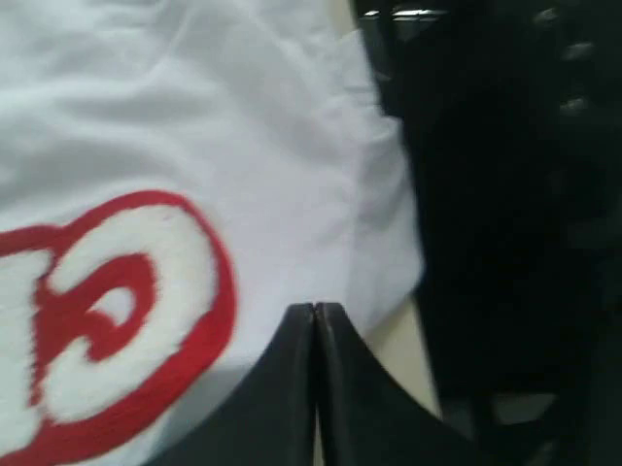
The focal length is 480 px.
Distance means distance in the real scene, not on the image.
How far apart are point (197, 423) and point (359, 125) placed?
0.147 meters

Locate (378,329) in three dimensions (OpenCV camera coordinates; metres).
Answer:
(0.030, 0.051, 0.205)

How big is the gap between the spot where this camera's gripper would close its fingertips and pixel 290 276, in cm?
8.0

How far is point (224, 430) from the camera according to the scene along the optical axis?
0.066m

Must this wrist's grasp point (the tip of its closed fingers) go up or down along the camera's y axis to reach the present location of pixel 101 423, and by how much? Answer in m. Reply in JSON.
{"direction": "down", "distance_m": 0.040}

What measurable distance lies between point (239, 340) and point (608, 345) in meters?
0.242

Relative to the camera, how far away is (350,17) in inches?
9.96

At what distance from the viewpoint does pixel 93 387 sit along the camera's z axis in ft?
0.545

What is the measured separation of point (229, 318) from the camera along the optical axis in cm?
18.6

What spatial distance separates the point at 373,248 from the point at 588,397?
16.2cm

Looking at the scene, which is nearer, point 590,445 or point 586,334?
point 590,445

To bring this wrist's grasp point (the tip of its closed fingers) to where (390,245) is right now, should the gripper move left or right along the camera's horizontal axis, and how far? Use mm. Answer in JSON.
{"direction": "right", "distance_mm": 35}

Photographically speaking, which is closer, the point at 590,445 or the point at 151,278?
the point at 151,278

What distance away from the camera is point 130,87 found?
0.680 ft

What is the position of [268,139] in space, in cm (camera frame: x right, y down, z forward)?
(-1.8, -3.3, 21.7)

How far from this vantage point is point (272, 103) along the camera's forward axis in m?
0.223

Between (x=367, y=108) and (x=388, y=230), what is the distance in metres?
0.063

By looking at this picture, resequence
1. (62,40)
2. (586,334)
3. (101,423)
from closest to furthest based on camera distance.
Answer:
(101,423) < (62,40) < (586,334)

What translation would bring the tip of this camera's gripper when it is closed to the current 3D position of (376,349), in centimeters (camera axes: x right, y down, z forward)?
(2.7, 2.6, 8.3)

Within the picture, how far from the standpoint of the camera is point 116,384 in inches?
6.62

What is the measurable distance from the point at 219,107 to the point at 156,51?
0.038m

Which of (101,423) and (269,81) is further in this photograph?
(269,81)

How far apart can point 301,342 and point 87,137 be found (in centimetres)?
14.5

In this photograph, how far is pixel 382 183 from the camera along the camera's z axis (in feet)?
0.743

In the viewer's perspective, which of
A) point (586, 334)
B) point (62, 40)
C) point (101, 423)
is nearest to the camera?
point (101, 423)

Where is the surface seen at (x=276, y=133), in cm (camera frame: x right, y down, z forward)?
(-1.5, -3.6, 21.9)

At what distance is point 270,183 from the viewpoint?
211 millimetres
